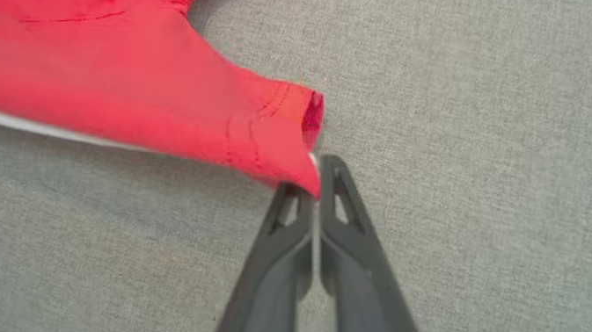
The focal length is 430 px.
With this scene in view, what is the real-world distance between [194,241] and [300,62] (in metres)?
0.120

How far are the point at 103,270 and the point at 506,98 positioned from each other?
24.8 centimetres

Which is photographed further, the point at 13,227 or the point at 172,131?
the point at 13,227

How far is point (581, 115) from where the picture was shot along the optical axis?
239 millimetres

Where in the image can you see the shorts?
(45,35)

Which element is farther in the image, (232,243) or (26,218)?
(26,218)

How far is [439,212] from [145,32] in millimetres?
190

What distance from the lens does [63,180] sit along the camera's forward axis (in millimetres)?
261

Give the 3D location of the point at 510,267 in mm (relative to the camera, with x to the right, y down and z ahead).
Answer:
(109, 52, 224)

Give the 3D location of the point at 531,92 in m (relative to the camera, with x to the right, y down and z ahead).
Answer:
(0.135, -0.042, 0.244)

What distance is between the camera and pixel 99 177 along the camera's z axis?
0.258m

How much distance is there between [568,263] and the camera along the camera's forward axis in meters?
0.222

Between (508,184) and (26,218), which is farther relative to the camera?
(26,218)

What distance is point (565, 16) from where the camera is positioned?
10.06 inches

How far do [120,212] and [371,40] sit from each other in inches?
7.08

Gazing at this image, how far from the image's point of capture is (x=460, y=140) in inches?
9.47

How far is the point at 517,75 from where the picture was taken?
0.812 ft

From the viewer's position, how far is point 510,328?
0.218 metres
